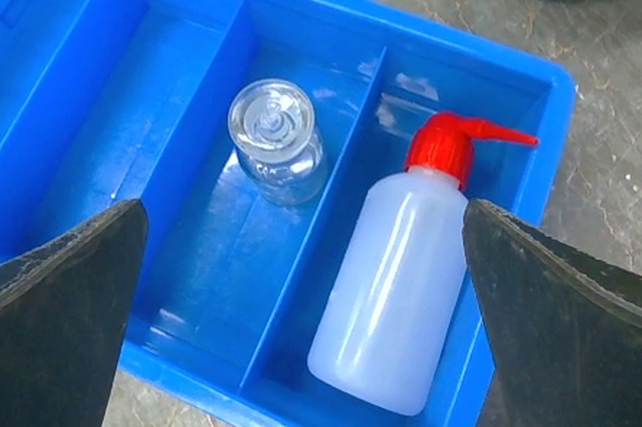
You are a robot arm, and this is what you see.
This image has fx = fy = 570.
[INFO] lateral move to align with the tray at <26, 25>: 186 mm left
